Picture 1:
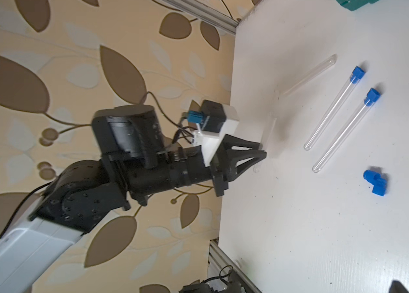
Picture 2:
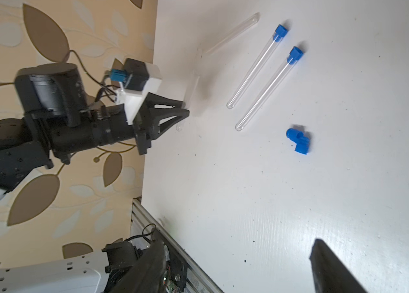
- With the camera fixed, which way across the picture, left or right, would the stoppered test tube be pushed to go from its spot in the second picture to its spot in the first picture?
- Right.
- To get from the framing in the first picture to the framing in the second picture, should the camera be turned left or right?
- Right.
